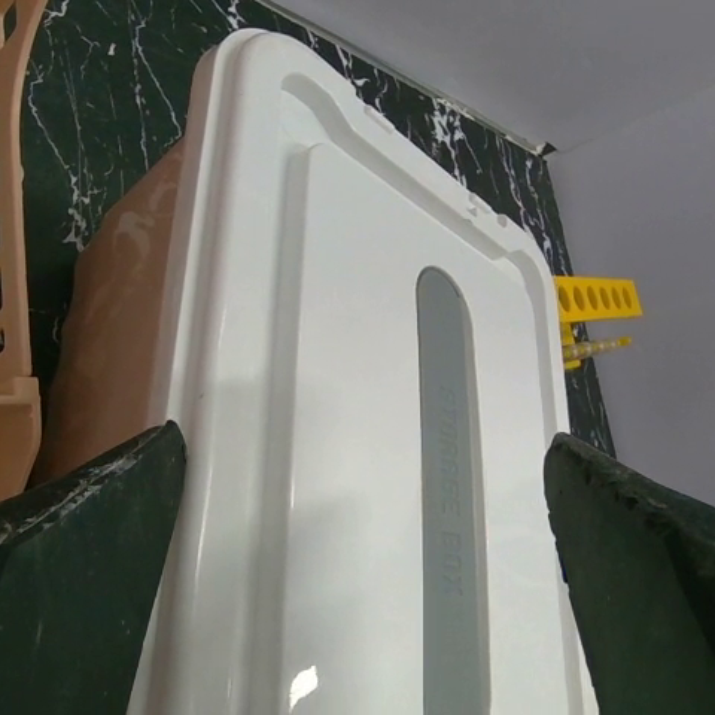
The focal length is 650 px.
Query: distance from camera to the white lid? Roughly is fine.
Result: About 19 cm from the camera.
